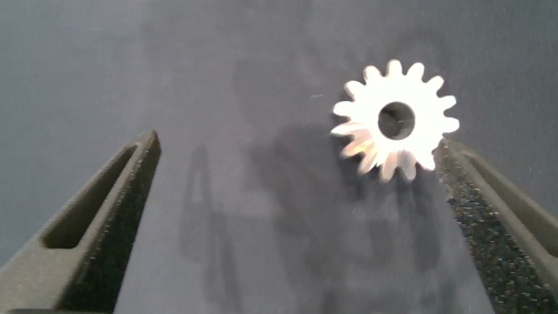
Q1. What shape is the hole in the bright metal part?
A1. The hole is round.

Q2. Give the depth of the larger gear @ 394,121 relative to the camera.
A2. roughly 18.3cm

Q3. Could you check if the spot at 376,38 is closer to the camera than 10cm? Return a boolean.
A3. false

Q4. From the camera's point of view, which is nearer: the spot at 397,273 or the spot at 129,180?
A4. the spot at 129,180

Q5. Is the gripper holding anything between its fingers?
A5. No, there is nothing clamped between its two fingers.

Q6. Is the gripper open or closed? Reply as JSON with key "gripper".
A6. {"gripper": "open"}

